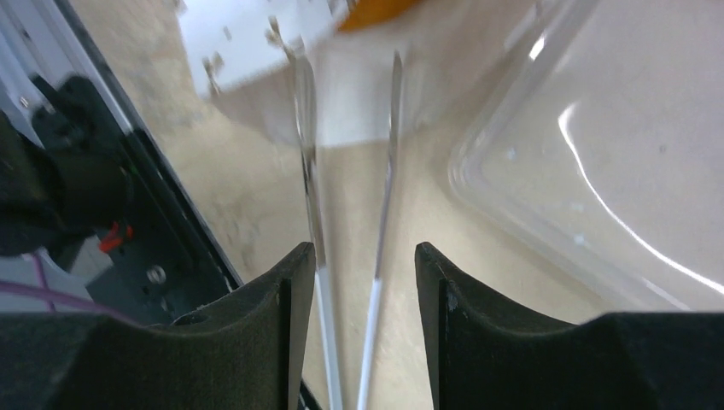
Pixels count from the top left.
### If I'm looking through this camera, how far away is pixel [413, 94]?
A) 50.5 centimeters
B) 25.6 centimeters
B) 25.6 centimeters

### If I'm looking through this camera, how far away is pixel [118, 35]?
A) 30.9 centimeters
B) 149.3 centimeters
C) 67.9 centimeters
D) 328.4 centimeters
A) 30.9 centimeters

### Which has more distance from the camera: pixel [294, 237] or pixel [534, 303]?
A) pixel [294, 237]
B) pixel [534, 303]
A) pixel [294, 237]

